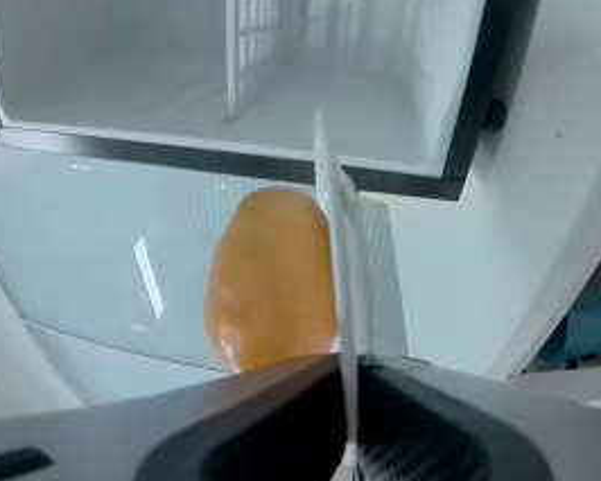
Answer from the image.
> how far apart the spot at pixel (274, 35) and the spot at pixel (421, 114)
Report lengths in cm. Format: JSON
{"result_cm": 20.7}
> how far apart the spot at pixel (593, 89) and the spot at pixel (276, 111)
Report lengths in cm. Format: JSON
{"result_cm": 24.6}
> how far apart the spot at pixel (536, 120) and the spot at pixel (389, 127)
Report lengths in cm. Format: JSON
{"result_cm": 12.7}
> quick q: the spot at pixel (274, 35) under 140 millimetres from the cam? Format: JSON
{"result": false}
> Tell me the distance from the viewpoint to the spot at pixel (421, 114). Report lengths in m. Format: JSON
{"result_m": 0.274}
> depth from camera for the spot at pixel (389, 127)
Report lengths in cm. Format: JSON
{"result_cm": 27.9}
